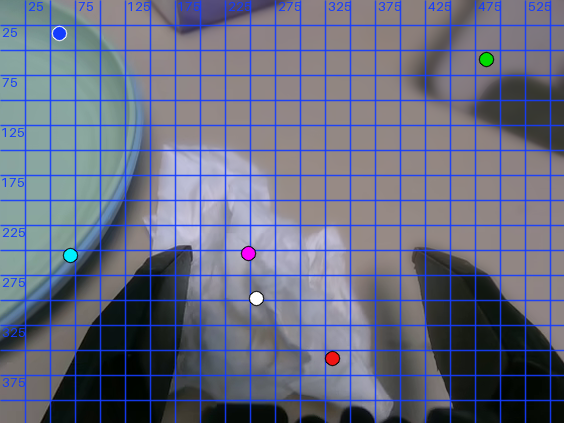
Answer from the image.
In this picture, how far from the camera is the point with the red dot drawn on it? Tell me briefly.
11.7 centimetres.
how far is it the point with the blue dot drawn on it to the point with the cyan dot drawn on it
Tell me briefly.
approx 11.8 centimetres
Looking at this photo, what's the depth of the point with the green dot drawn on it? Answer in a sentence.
It's 22.6 centimetres away.
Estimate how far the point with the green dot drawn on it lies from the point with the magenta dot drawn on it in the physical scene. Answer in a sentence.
They're about 18.7 centimetres apart.
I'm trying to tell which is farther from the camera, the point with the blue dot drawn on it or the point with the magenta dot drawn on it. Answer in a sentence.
The point with the blue dot drawn on it, by depth.
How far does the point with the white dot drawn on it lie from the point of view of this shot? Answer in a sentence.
I'd say 11.5 centimetres.
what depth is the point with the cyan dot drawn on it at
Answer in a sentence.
It's 11.7 centimetres away.
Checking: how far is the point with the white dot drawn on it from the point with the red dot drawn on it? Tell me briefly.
approx 2.9 centimetres
